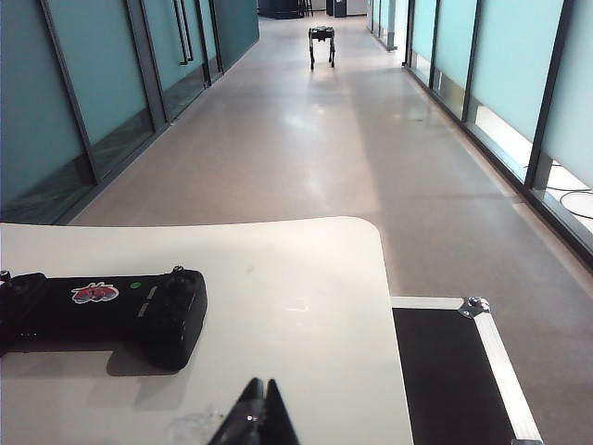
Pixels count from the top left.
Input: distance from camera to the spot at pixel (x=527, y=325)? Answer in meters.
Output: Roughly 1.388 meters
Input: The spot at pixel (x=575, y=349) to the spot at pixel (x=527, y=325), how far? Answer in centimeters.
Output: Roughly 14.5 centimeters
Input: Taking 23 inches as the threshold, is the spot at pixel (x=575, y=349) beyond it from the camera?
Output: Yes
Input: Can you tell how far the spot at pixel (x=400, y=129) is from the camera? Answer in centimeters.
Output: Roughly 321.3 centimeters
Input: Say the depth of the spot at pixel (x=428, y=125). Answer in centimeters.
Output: Roughly 324.9 centimeters
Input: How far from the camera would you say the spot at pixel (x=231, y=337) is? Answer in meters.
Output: Roughly 0.416 meters
